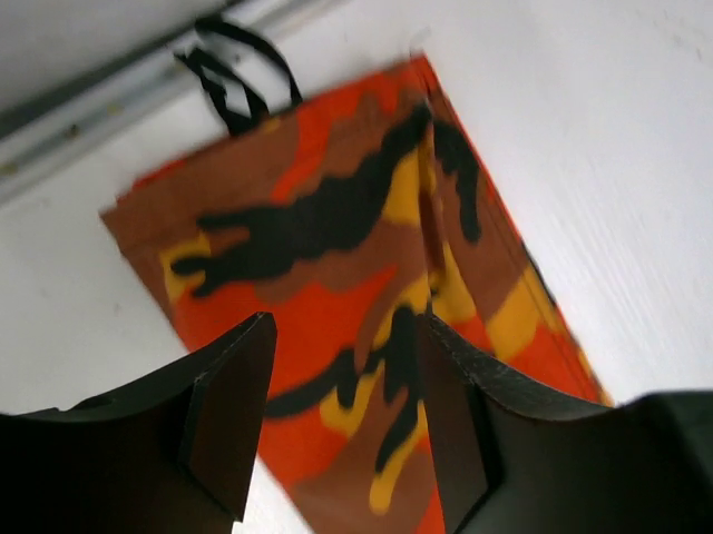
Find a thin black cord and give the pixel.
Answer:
(234, 78)

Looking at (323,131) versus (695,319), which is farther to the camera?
(695,319)

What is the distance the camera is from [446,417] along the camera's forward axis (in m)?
0.102

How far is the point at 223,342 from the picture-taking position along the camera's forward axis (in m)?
0.112

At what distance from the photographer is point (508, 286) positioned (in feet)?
0.859

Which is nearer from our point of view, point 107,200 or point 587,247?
point 107,200

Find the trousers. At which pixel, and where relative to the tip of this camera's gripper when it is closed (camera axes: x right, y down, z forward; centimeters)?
[323, 223], offset (-1.4, -4.4, 9.2)

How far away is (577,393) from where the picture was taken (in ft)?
0.908

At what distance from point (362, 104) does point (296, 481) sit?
0.716 feet

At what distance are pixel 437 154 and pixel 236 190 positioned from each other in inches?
4.48

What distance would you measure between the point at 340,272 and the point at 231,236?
62 millimetres

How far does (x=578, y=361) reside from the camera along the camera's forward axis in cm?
27.5

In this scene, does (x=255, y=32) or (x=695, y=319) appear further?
(x=695, y=319)

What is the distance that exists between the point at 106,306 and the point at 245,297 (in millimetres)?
74

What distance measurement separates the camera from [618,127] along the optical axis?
268 mm

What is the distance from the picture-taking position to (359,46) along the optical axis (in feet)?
0.790

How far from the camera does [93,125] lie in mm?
231

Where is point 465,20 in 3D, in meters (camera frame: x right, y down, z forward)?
(0.061, -0.146, 0.249)

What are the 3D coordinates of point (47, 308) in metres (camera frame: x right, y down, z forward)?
(-0.164, 0.019, 0.227)
